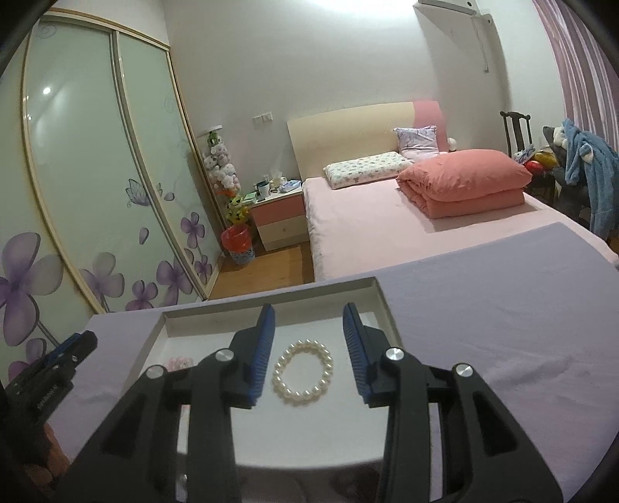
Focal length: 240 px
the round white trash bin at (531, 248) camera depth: not visible
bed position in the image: (387, 228)
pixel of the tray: (383, 306)
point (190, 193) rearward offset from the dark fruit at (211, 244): no dark fruit visible
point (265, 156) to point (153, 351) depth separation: 67.1 inches
